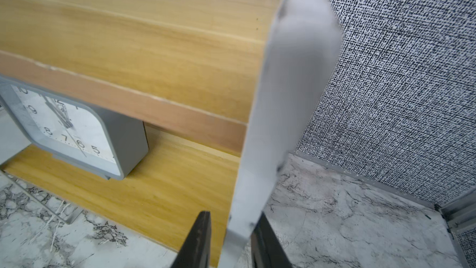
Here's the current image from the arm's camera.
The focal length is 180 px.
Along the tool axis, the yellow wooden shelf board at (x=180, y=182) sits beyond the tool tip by 10 centimeters.
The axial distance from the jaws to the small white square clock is 9 centimeters.
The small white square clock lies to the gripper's left.
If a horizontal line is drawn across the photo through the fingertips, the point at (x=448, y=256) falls below it.
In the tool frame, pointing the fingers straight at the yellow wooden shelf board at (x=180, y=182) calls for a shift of 6 centimeters to the left and 7 centimeters down.
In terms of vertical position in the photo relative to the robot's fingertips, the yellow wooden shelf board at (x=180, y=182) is further up.
